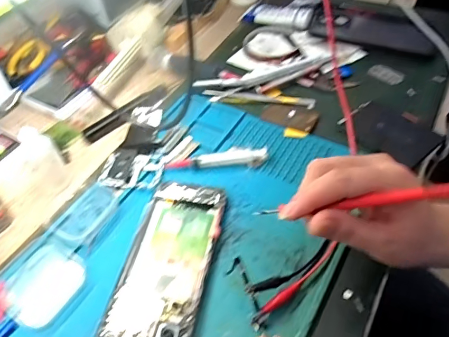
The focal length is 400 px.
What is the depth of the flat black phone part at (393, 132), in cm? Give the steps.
Endpoints: (353, 117), (440, 149)
Real size ≈ 10.0 cm
Size in the image = √((440 - 353)² + (149 - 117)²) = 93 px
Distance = focal length × real size / size in the image = 400 × 10.0 / 93 = 43.0 cm
